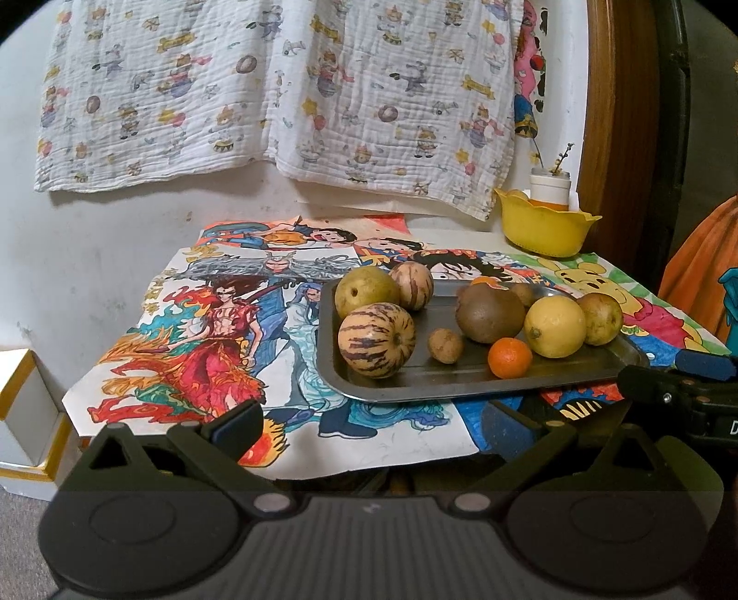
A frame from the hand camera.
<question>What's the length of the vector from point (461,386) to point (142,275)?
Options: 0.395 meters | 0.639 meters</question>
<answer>0.639 meters</answer>
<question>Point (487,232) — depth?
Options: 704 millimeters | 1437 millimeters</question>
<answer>704 millimeters</answer>
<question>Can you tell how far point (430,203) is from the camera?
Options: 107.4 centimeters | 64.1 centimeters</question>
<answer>64.1 centimeters</answer>
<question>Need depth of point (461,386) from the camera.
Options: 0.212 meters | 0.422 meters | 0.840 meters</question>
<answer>0.212 meters</answer>
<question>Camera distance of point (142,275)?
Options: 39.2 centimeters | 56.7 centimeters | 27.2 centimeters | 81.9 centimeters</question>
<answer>56.7 centimeters</answer>
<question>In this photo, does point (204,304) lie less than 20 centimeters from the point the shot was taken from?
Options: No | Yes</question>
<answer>No</answer>
